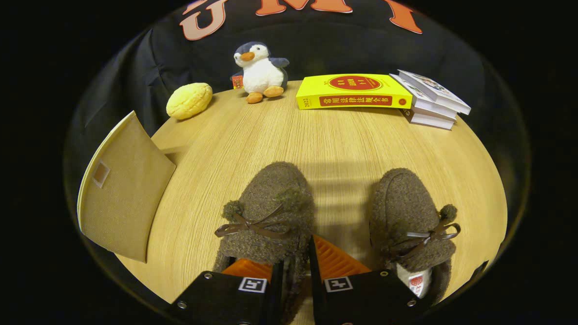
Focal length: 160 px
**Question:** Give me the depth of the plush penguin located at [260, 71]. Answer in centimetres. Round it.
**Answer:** I'd estimate 36cm.

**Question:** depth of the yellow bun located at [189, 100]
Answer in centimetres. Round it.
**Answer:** 39cm from the camera.

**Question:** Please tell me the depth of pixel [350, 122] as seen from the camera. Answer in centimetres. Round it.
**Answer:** Looks like 29cm.

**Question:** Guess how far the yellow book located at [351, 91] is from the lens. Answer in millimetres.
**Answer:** Approximately 291mm.

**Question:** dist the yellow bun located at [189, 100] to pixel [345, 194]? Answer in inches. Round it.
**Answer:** Best guess: 20in.

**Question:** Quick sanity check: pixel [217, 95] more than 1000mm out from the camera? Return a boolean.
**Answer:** false

